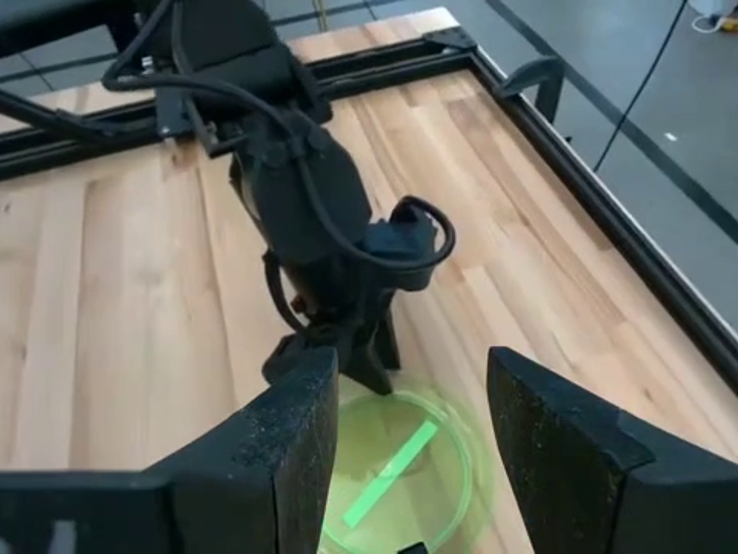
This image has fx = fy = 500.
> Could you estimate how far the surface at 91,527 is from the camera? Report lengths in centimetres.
3.5 centimetres
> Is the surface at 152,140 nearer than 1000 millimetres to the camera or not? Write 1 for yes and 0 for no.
1
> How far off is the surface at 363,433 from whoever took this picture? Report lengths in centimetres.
39.5 centimetres
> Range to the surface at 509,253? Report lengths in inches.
19.7 inches
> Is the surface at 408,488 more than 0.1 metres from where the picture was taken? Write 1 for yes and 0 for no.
1
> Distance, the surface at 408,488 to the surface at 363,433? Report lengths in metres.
0.054 metres
